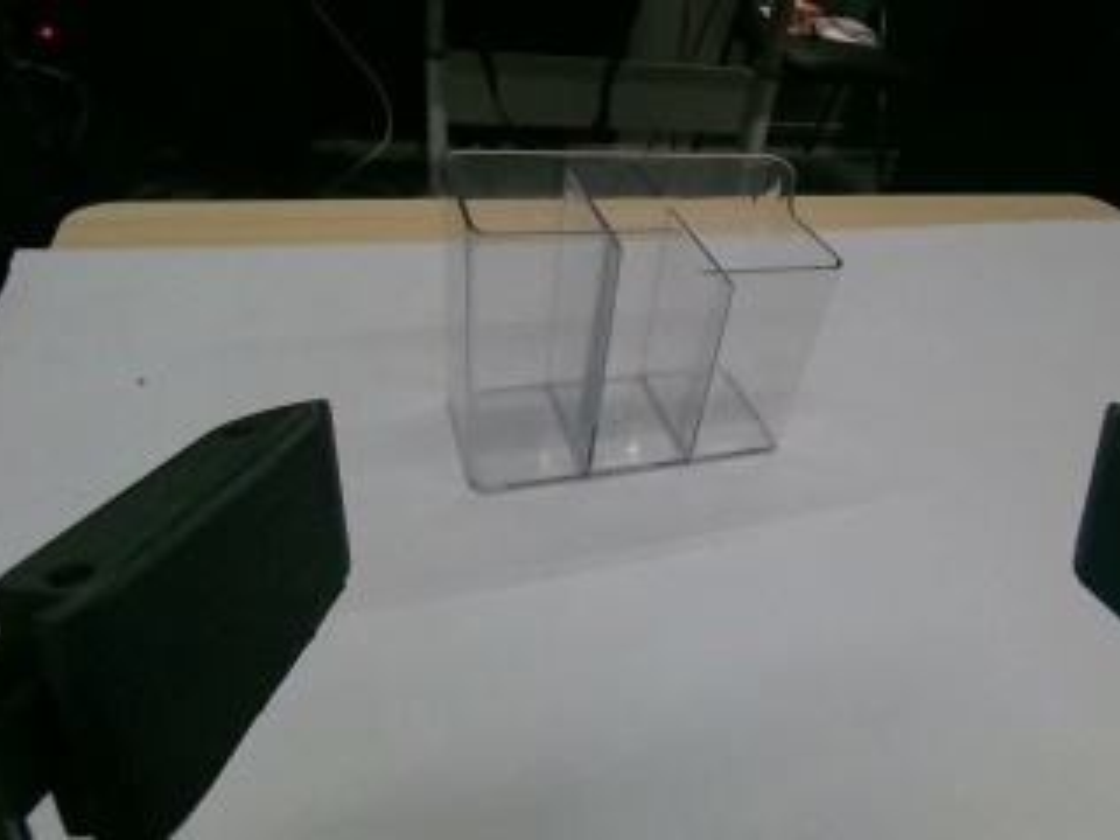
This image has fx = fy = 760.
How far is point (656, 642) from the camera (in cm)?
23.4
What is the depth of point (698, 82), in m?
1.696
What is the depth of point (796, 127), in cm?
242.8
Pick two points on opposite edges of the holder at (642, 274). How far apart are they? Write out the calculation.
Physical span ~ 11.6 cm
Edges: (641, 156), (646, 467)
Span in pixels = sqrt((646 - 641)**2 + (467 - 156)**2) = 311 px
